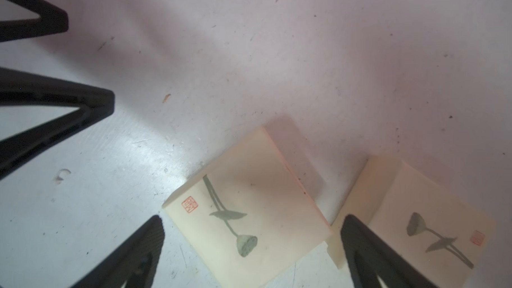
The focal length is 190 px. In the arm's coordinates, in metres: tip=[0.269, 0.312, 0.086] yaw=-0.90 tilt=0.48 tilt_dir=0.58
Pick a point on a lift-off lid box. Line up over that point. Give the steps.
Lift-off lid box: pixel (247, 207)
Going straight down, the gripper lands at: (251, 196)
Error right in the picture ≈ -0.003 m
Error up in the picture ≈ -0.007 m
Picture right, in the arm's axes = (cos(yaw), sin(yaw)) = (cos(-0.90), sin(-0.90)) = (0.622, -0.783)
Picture up, in the arm's axes = (-sin(yaw), cos(yaw)) = (0.783, 0.622)
Move = error right × picture right + error up × picture up = -0.003 × (0.622, -0.783) + (-0.007) × (0.783, 0.622) = (-0.007, -0.002) m
Target = tip + move = (0.269, 0.312) + (-0.007, -0.002) = (0.262, 0.310) m
Length of the move = √((-0.007)² + (-0.002)²) = 0.007 m
Already lined up (within 0.02 m)? 0.007 < 0.02, so yes
